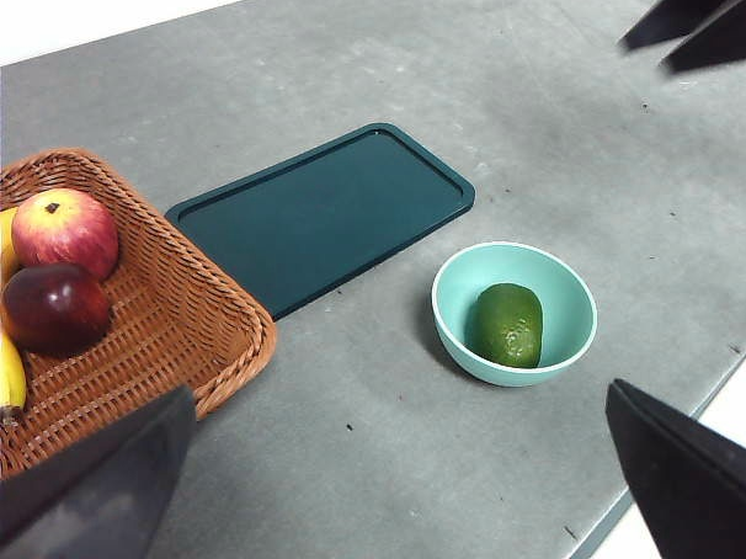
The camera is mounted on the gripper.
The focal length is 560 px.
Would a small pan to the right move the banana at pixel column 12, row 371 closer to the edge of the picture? Yes
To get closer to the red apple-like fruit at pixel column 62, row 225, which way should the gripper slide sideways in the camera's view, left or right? Left
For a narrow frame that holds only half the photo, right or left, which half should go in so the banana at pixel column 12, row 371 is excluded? Right
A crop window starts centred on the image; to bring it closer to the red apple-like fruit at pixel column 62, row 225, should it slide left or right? Left
